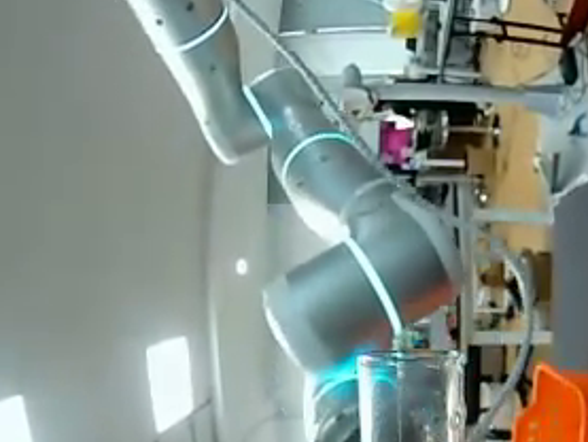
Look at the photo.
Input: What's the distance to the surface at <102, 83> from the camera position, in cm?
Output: Approximately 250.0 centimetres.
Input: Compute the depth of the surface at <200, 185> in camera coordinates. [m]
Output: Approximately 4.005 metres.
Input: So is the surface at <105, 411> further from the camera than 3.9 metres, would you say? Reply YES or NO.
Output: NO.
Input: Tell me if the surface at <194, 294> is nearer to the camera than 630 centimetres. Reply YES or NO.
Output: YES.
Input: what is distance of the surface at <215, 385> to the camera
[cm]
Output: Approximately 376.2 centimetres.
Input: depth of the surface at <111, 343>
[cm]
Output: Approximately 250.8 centimetres.
